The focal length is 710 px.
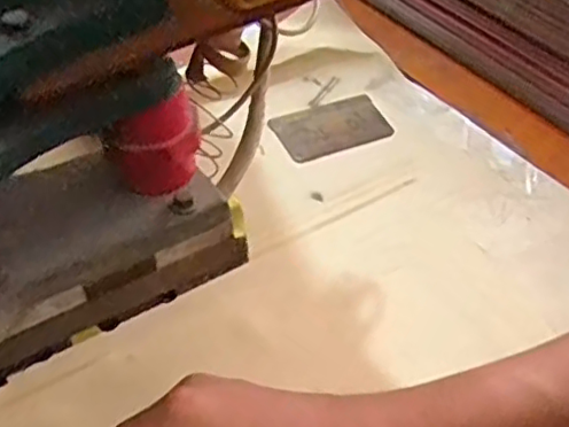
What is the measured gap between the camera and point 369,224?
44.1cm

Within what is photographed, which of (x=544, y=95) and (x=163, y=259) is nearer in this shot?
(x=163, y=259)

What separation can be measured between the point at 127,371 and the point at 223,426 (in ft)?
0.374

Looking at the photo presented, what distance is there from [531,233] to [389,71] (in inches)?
7.02

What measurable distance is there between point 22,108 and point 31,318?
8.3cm

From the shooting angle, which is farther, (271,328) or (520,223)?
(520,223)

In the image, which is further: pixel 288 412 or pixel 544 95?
pixel 544 95

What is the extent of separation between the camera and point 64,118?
9.90 inches

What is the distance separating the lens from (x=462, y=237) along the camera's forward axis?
433mm

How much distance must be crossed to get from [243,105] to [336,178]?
0.124 metres

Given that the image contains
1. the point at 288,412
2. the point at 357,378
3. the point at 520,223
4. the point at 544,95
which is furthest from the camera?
the point at 544,95

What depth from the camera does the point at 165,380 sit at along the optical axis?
0.367 meters

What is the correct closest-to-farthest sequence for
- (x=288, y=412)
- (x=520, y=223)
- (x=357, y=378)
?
(x=288, y=412) → (x=357, y=378) → (x=520, y=223)

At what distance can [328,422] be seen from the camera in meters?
0.284

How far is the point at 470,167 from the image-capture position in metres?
0.477

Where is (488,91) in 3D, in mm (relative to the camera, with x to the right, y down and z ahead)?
(159, -95, 544)

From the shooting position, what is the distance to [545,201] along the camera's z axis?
0.453 m

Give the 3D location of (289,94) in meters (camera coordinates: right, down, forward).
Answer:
(0.004, -0.088, 0.524)

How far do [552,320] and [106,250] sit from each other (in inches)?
9.89

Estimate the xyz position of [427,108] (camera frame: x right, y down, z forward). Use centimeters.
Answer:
(10.6, -7.8, 51.7)

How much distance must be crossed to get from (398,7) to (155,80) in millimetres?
377

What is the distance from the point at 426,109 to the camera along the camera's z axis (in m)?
0.516

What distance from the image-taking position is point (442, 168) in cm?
47.2
